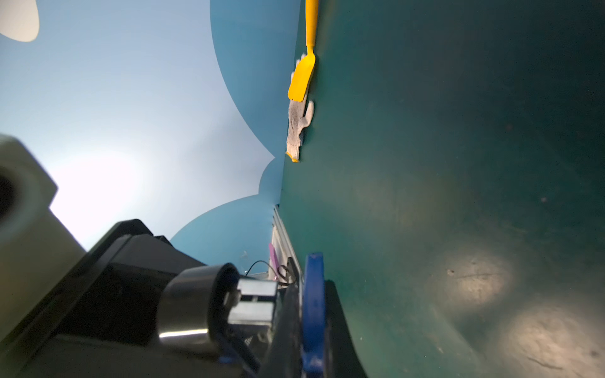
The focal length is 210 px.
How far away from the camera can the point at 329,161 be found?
36.3cm

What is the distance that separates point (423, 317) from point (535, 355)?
77 mm

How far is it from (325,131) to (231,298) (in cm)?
32.0

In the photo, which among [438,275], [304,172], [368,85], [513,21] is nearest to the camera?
[513,21]

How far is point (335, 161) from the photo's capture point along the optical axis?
343mm

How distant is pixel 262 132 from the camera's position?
2.057ft

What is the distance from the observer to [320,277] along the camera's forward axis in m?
0.081

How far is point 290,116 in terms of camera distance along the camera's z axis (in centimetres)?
51.8

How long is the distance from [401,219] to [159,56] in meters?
0.592

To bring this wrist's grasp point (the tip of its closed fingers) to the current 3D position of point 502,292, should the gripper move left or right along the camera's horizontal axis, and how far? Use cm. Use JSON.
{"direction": "right", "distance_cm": 12.9}

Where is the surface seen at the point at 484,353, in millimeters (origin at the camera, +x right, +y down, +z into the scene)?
(124, 117, 147)

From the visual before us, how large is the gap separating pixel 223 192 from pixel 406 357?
1.919ft

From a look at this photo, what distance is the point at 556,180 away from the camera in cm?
11.5

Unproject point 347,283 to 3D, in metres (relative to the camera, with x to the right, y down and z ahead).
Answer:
(0.063, 0.149, 0.307)

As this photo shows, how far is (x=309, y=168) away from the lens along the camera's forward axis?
0.443m

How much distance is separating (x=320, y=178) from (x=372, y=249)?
0.553 ft

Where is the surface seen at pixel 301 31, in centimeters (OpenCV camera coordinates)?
(-0.7, -31.5, 50.8)

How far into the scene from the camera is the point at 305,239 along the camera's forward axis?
1.534 feet

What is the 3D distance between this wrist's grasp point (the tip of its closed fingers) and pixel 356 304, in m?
0.237

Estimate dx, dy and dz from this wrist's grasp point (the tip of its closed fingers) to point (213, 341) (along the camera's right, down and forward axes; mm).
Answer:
(-32, 7, -17)

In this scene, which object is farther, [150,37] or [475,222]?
[150,37]

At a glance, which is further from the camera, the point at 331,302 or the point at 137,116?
the point at 137,116

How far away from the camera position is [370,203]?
260 millimetres

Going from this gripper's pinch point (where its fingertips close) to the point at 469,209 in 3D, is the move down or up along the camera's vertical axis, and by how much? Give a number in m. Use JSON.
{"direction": "up", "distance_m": 0.025}

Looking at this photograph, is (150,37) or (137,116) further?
(137,116)

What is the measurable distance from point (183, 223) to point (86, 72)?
0.416 m

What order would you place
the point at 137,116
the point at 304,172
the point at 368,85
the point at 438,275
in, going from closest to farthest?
the point at 438,275 → the point at 368,85 → the point at 304,172 → the point at 137,116
